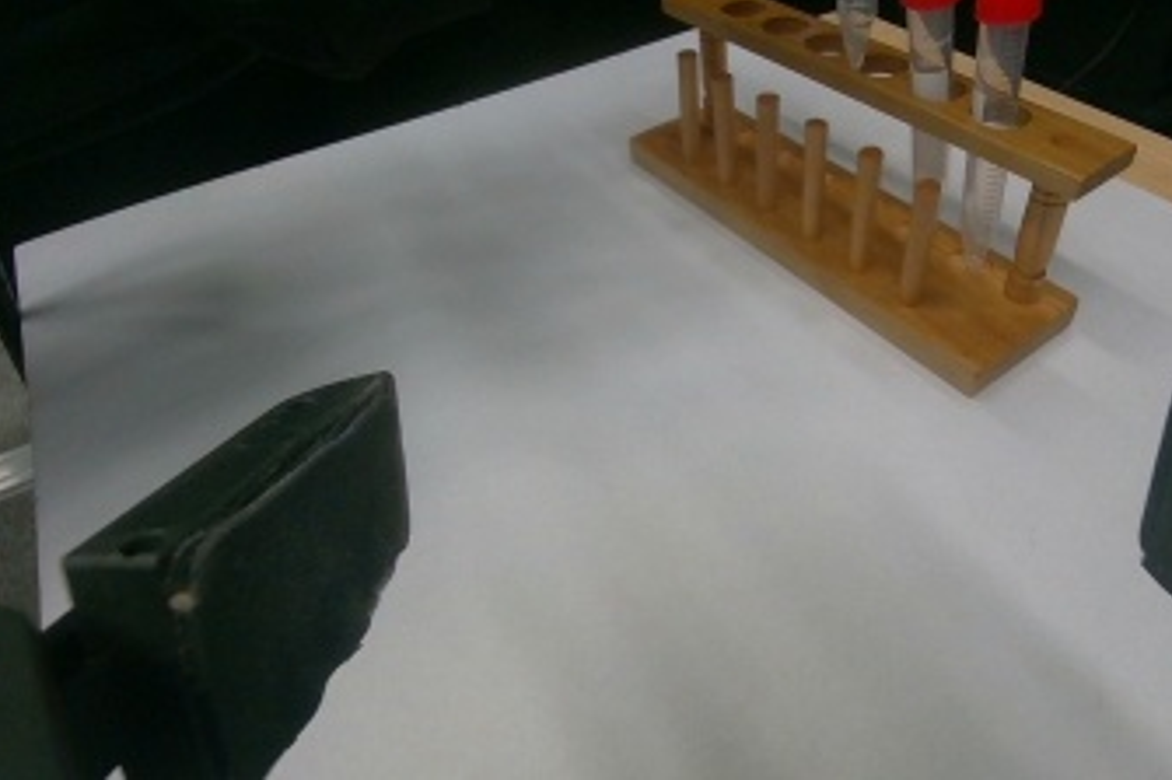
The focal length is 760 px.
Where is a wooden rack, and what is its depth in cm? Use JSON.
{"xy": [862, 243], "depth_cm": 32.4}
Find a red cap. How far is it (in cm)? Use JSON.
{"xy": [1009, 1], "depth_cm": 25.6}
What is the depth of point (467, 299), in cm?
35.8
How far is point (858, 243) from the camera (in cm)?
32.4
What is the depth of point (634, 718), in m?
0.218
